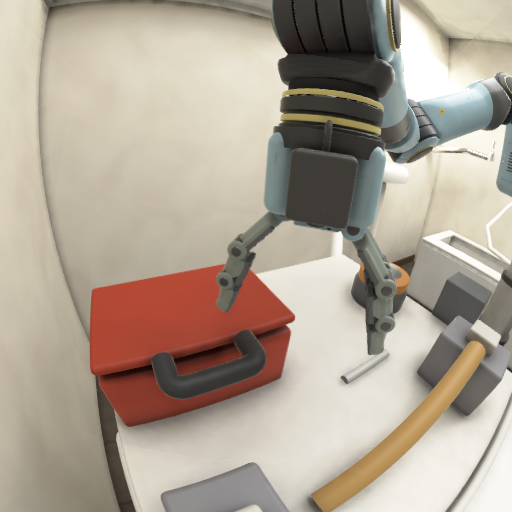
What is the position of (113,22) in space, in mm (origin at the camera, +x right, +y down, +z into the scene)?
(-581, -952, 633)

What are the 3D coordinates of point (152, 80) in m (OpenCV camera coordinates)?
(-0.432, -0.732, 0.849)

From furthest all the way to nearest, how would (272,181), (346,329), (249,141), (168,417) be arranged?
1. (249,141)
2. (346,329)
3. (168,417)
4. (272,181)

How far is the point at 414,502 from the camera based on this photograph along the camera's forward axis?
0.151 metres

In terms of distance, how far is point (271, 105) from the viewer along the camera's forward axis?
1.150m

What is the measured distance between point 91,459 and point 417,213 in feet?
10.106

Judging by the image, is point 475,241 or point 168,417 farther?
point 475,241

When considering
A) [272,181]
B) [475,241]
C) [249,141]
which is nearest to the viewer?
[272,181]

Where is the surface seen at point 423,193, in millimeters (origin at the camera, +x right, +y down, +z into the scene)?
(1717, -641, 2223)

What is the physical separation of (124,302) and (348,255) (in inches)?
75.91

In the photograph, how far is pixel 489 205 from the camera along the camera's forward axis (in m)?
1.739

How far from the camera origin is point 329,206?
11.8cm

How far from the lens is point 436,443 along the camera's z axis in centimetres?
21.4

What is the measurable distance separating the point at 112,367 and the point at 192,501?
0.131m

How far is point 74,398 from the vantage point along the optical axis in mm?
709

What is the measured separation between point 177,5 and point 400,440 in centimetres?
145.3

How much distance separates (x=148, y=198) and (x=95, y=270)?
440 millimetres

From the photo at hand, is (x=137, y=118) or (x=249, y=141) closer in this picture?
(x=137, y=118)

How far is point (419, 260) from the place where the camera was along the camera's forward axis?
1.882 meters

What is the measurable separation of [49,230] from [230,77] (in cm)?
105.7

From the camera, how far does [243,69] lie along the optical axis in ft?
3.275

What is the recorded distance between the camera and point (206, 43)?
86.3cm

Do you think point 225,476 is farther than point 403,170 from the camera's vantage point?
No
